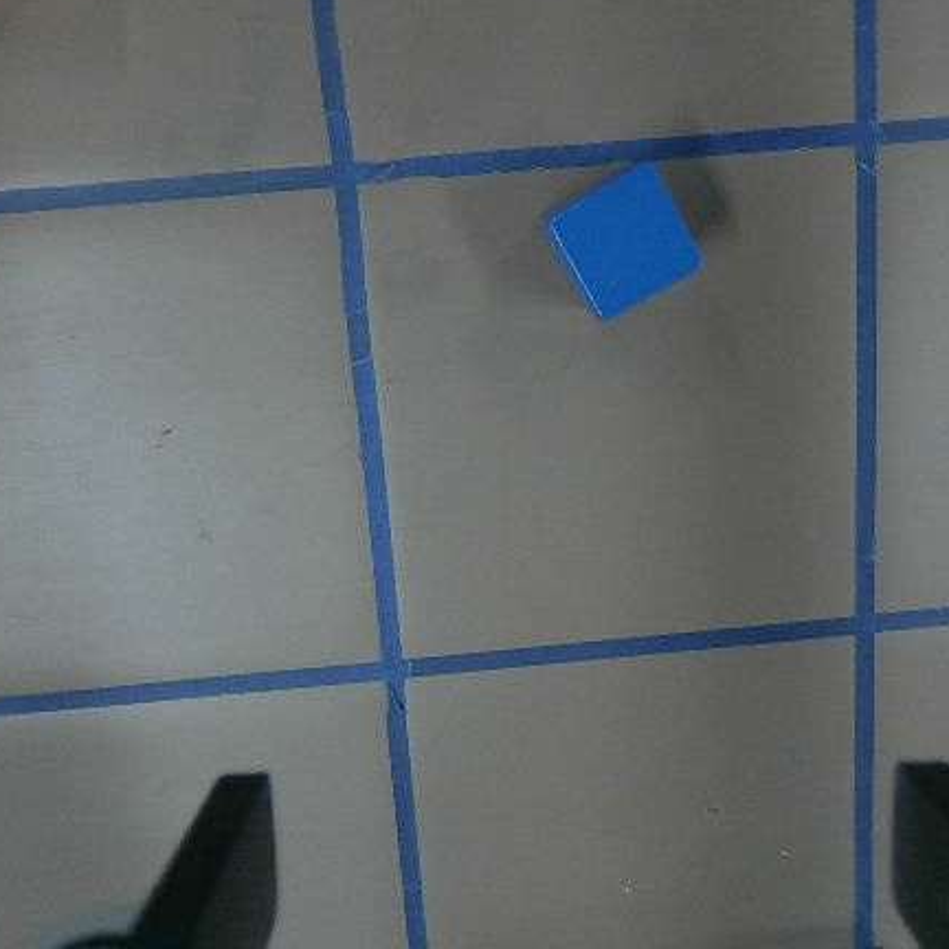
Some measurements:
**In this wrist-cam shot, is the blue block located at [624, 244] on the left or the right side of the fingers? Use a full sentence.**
In the photo, the blue block located at [624, 244] is found to the right of the gripper.

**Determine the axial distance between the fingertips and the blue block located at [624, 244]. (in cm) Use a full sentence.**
Measured along the approach axis, the fingertips are short of the blue block located at [624, 244] by 27.4 centimeters.

